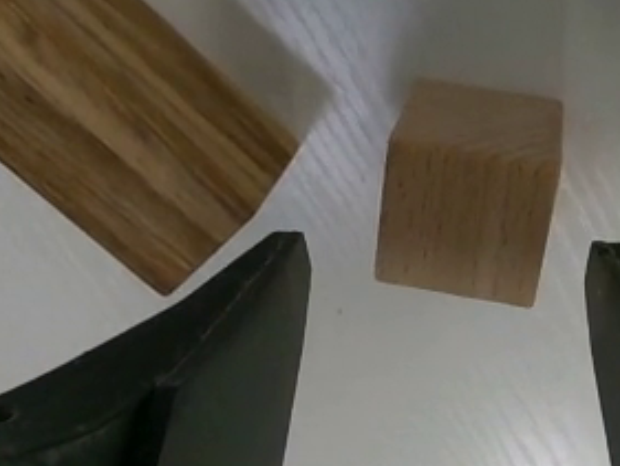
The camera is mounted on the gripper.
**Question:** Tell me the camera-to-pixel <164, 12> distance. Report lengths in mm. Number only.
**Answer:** 177

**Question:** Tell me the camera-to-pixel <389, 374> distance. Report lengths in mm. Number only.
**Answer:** 209

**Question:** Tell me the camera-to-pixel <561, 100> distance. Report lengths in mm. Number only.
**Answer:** 163

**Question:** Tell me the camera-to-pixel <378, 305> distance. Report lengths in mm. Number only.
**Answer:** 199

